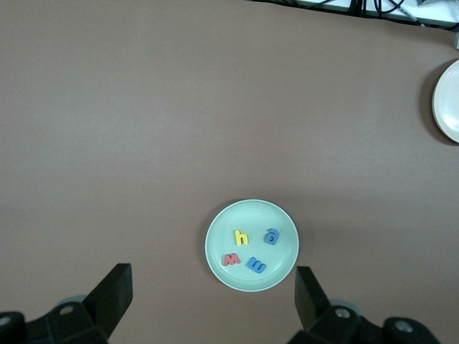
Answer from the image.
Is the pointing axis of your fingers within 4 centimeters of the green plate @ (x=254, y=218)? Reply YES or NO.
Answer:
NO
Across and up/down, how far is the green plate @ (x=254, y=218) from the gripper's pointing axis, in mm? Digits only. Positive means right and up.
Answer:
(58, -70)
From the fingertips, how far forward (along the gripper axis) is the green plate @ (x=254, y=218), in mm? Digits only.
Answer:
437
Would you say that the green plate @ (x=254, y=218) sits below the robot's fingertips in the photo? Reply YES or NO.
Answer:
NO
